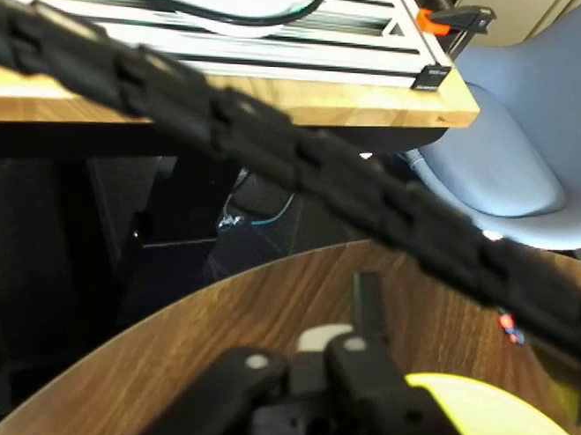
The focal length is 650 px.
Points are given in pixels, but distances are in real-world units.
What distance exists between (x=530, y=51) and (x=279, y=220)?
0.85m

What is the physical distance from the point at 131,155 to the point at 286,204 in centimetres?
107.9

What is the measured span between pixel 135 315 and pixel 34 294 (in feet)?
1.56

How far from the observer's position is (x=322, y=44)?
0.67 metres

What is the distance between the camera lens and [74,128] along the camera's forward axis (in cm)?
58.5

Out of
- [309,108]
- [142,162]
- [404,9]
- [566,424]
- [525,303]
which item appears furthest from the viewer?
[142,162]

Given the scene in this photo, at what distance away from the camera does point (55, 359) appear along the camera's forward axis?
1291 mm

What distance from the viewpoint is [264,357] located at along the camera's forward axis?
118 mm

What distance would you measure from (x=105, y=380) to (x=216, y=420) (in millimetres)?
197

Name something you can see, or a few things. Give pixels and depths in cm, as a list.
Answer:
- yellow bowl (487, 415): 27.3 cm

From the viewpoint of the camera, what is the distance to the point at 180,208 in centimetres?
78.8

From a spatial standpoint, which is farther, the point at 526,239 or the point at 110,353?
the point at 526,239

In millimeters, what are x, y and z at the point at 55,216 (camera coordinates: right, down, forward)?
(-521, -1, 1489)

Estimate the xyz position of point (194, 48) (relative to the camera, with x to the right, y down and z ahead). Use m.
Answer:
(-0.084, -0.150, 0.592)

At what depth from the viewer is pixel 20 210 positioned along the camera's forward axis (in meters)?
1.47

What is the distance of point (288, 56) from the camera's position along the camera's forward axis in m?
0.64

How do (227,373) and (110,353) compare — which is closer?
(227,373)

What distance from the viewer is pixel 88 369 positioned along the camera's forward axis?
0.28 metres
